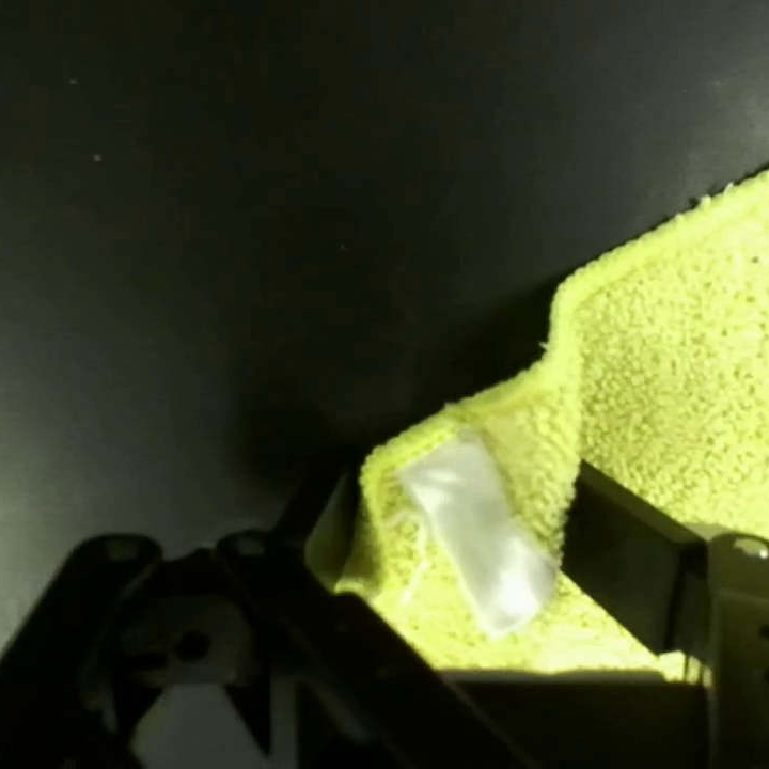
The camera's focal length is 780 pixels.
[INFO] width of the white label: 15 mm
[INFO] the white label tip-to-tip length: 37 mm
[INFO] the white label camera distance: 150 mm
